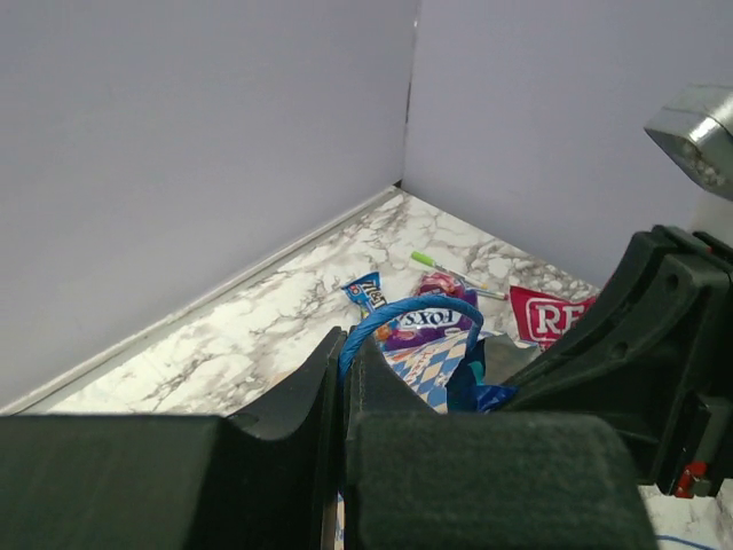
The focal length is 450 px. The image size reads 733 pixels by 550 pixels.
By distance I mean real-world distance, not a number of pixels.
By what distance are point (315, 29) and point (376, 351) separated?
643mm

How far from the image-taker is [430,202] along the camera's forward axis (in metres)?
0.981

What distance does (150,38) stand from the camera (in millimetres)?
477

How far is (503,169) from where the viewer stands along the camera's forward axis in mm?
816

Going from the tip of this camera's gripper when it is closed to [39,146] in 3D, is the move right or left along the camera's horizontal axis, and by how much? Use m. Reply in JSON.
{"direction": "left", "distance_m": 0.327}

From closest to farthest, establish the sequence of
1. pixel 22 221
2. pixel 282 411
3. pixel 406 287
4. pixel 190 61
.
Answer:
pixel 282 411, pixel 22 221, pixel 190 61, pixel 406 287

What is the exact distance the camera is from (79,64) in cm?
44.0

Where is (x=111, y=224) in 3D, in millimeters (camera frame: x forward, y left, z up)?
(543, 317, 70)

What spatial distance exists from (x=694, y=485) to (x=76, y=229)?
1.958ft

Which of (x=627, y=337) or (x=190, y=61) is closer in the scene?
(x=627, y=337)

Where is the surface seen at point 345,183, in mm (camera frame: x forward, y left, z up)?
(857, 48, 185)

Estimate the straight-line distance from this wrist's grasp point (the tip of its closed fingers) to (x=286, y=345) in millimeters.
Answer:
509

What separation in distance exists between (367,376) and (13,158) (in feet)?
1.665

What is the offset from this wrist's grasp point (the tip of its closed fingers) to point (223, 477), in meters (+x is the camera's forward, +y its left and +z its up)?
(-0.116, 0.004, 0.004)

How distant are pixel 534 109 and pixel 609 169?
152 millimetres

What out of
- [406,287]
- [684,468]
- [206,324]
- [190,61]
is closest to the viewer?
[684,468]

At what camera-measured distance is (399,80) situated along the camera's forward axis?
829 mm

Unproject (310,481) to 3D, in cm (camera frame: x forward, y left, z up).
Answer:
(5.6, 0.7, -2.5)

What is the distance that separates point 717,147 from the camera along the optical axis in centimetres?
15.2

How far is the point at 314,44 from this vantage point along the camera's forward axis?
0.644 meters

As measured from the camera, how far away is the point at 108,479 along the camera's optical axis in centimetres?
3.0

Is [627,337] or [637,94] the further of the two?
[637,94]

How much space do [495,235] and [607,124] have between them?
0.297 meters

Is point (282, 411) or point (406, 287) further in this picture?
point (406, 287)

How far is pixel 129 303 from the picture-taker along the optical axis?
61.8 cm

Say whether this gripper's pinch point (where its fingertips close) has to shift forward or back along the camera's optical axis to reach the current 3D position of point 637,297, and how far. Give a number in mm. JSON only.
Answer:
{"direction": "forward", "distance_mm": 38}

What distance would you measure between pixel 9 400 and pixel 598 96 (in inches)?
35.10
